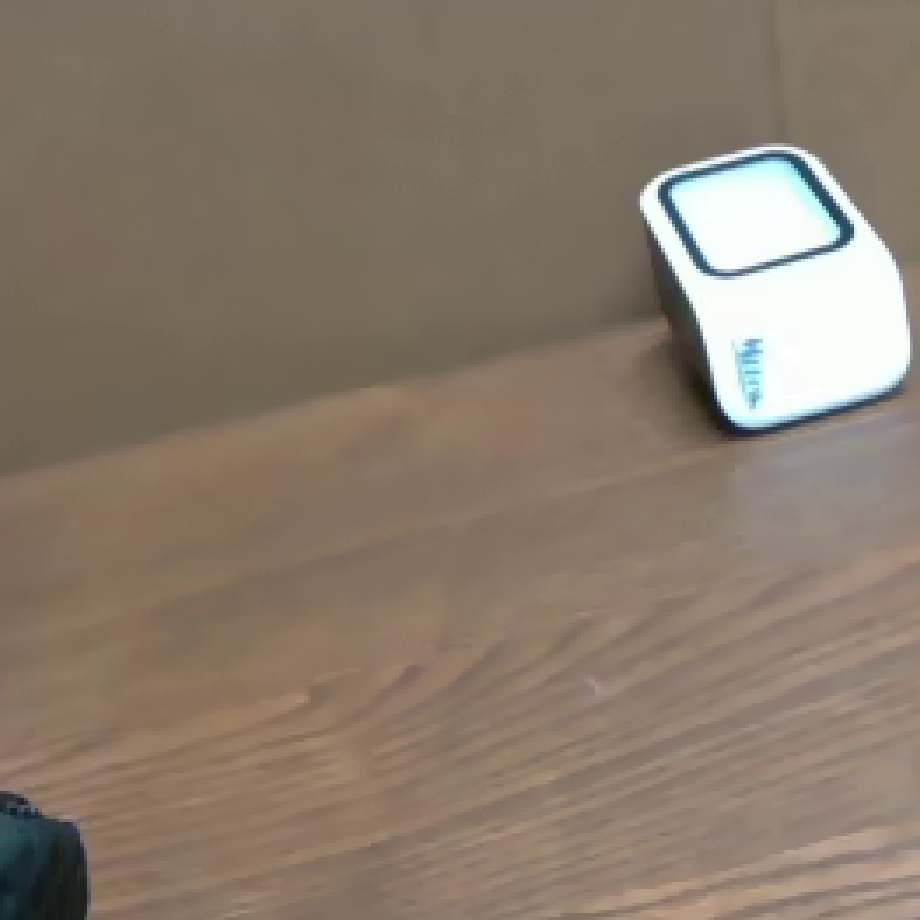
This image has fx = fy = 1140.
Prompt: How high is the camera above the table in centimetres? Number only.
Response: 24.7

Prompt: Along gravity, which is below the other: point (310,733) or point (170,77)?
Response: point (310,733)

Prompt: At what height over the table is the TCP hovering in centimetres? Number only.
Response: 17.2

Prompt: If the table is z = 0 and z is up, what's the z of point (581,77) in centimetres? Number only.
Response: 13.1

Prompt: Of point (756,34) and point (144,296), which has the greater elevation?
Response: point (756,34)

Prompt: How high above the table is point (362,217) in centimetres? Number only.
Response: 8.5

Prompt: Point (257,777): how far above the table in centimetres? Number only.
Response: 0.0

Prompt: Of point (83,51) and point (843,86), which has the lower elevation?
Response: point (843,86)

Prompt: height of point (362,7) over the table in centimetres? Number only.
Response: 18.7

